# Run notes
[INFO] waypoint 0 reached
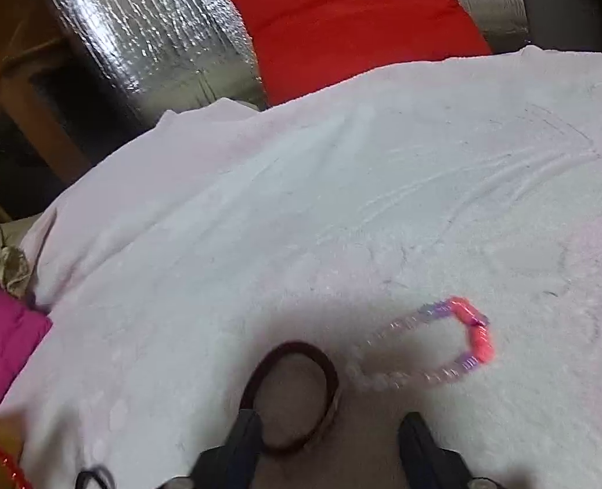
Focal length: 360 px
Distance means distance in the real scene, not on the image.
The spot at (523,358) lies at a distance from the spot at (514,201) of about 95 mm.
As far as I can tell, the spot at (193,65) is 769 mm from the camera.
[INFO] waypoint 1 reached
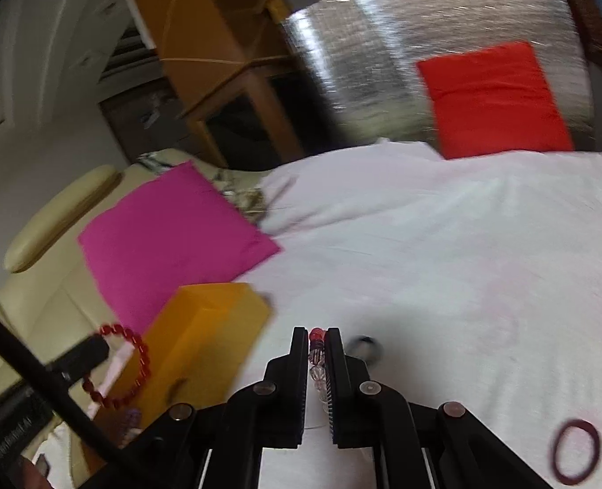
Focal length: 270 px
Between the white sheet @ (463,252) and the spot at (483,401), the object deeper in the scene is the white sheet @ (463,252).
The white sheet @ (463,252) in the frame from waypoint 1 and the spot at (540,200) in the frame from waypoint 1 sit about 183 mm from each other.
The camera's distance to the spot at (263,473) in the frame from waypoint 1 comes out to 184 mm.
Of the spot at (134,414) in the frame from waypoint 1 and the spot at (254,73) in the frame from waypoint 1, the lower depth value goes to the spot at (134,414) in the frame from waypoint 1.
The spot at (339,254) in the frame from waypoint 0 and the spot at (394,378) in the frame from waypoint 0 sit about 84 mm from each other.
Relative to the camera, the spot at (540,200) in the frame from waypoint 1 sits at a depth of 295 mm.
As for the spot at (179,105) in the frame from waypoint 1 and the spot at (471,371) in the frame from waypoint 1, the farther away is the spot at (179,105) in the frame from waypoint 1.
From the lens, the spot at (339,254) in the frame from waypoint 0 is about 196 mm away.
